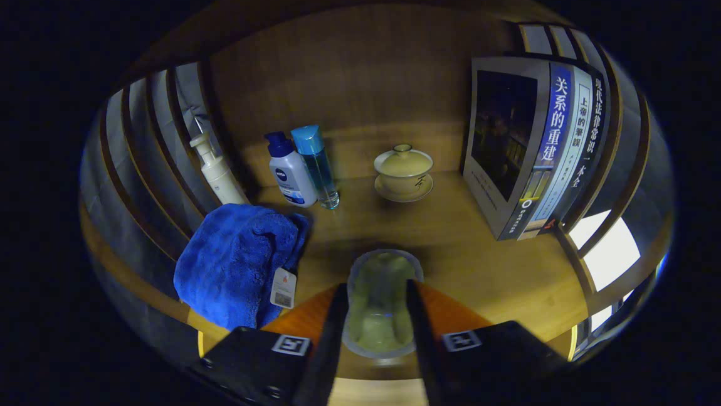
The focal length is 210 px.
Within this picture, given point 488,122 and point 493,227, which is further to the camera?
point 493,227

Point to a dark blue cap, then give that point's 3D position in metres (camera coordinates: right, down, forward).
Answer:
[279, 145], at (-0.116, -0.093, 0.267)

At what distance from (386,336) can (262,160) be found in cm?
40.0

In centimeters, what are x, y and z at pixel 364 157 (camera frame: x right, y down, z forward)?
(0.7, -9.3, 36.2)

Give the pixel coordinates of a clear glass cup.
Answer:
(380, 296)

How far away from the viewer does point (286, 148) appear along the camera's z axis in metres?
0.273

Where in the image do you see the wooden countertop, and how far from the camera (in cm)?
[471,246], 22.7 cm

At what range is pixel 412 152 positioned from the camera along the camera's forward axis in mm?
291

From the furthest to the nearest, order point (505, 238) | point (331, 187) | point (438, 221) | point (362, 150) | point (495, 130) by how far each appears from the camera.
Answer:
point (362, 150) > point (331, 187) > point (438, 221) > point (505, 238) > point (495, 130)

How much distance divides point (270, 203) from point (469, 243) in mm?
356

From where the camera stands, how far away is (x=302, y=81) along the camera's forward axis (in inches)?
10.32

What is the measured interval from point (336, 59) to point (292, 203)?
284mm

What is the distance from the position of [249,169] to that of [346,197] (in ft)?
0.774

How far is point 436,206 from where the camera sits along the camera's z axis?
0.296 metres

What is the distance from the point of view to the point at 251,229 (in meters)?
0.192

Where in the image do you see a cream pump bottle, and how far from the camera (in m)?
(217, 171), 0.271 m

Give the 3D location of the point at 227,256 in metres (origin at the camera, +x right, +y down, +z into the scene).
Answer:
(-0.149, 0.067, 0.185)

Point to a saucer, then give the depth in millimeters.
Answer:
(404, 196), 299 millimeters

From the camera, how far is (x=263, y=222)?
20.4cm

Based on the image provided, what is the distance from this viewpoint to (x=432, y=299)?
0.349 ft

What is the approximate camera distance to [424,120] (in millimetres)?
299

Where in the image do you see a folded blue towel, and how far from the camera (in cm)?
(239, 262), 17.0 cm
